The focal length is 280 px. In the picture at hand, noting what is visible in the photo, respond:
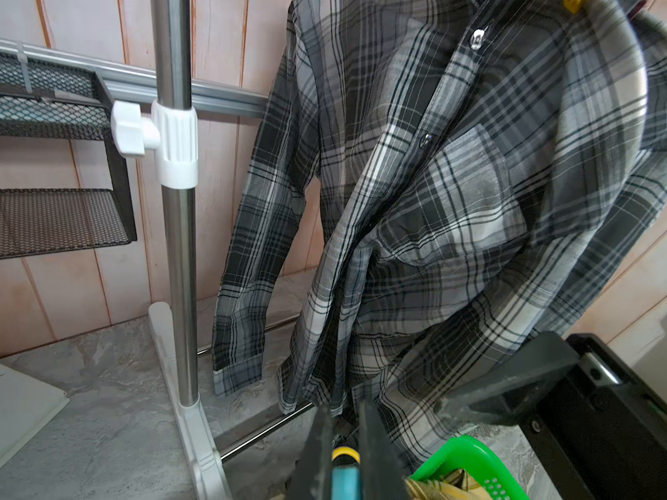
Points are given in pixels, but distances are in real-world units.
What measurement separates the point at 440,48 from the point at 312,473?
0.939ft

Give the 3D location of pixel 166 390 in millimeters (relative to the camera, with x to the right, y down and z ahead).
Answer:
(-257, 204, 443)

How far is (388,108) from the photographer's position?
9.59 inches

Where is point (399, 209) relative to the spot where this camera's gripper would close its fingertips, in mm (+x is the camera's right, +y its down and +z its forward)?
(55, -86, 155)

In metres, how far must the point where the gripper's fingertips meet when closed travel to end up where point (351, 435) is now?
0.347

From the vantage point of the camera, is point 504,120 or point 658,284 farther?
point 658,284

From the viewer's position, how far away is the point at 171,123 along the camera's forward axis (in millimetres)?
183

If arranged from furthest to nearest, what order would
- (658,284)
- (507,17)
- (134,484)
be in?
(658,284) → (134,484) → (507,17)

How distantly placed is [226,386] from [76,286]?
27.2 cm

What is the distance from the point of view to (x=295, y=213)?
456 millimetres

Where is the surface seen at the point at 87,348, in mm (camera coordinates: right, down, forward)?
(-389, 147, 461)

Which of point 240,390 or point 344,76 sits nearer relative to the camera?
point 344,76

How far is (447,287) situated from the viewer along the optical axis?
0.907ft

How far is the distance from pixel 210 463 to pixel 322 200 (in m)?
0.356

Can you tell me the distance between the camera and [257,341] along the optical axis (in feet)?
1.630

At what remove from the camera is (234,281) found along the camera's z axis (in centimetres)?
43.5

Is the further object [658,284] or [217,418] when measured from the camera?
[658,284]

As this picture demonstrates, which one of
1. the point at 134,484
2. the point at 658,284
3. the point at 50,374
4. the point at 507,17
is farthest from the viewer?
the point at 658,284

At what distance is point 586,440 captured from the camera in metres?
0.134

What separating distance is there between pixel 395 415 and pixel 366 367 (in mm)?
66

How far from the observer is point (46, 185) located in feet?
1.199

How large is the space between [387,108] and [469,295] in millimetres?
179

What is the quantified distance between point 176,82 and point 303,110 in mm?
217

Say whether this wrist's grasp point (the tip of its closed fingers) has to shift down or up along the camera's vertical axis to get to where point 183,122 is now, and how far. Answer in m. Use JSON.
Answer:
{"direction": "up", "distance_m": 0.129}

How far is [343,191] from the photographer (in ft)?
1.197

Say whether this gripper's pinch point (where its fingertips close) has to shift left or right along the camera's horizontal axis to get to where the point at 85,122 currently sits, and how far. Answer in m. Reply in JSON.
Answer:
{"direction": "left", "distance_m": 0.205}

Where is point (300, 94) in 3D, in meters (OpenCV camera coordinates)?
(-0.041, -0.185, 0.364)
